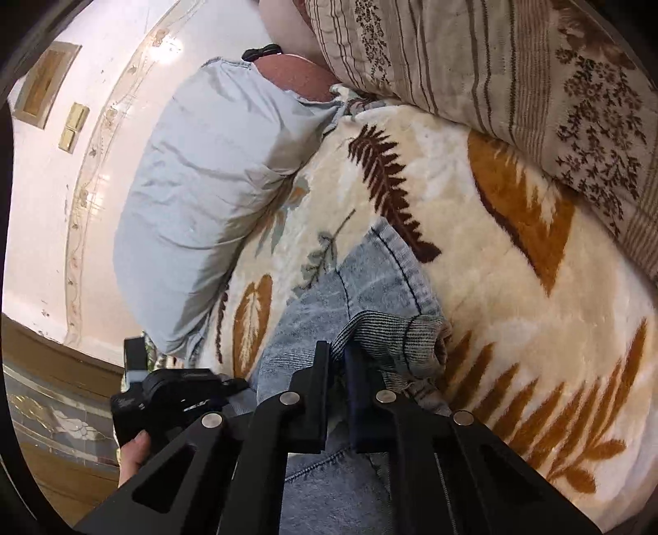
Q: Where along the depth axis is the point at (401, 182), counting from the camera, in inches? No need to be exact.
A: I'd say 9 inches.
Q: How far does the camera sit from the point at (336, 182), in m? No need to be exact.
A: Maybe 0.29 metres.
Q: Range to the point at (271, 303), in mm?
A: Roughly 319 millimetres.
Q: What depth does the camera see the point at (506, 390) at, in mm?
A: Approximately 100 millimetres.
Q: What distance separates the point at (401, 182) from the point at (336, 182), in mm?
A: Looks like 101 millimetres.
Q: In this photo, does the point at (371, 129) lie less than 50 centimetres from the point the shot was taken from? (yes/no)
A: yes
